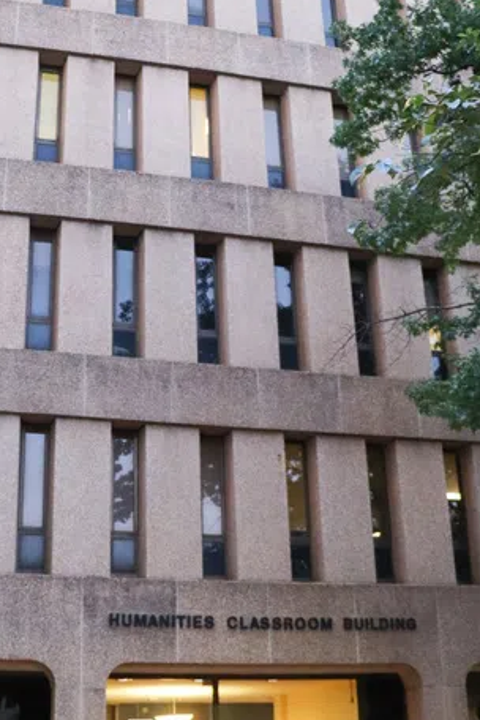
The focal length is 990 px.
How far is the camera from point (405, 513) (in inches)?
764

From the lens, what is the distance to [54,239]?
64.6 feet

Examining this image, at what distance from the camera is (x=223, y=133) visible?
833 inches

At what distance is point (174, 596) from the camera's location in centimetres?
1731

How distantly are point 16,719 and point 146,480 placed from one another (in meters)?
5.21

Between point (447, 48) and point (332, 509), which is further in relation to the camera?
point (332, 509)

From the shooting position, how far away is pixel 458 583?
19.7 metres

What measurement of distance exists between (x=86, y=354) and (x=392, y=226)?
6291mm

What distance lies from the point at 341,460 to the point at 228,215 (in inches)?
216

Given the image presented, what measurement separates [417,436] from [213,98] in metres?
8.46

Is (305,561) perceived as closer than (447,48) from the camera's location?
No

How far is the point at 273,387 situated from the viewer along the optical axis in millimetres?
19340

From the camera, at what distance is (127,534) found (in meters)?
17.9

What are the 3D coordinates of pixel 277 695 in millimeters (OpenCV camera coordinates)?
(724, 6550, 19167)

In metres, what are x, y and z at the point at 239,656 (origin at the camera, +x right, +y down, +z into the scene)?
(-0.01, 5.24, 17.36)

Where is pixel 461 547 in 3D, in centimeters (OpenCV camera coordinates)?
(443, 376, 2001)

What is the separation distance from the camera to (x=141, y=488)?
18.2m

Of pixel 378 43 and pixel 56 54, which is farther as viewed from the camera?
pixel 56 54

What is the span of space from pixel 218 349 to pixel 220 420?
171cm

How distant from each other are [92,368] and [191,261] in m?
3.20

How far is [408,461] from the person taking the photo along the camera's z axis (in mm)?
19808
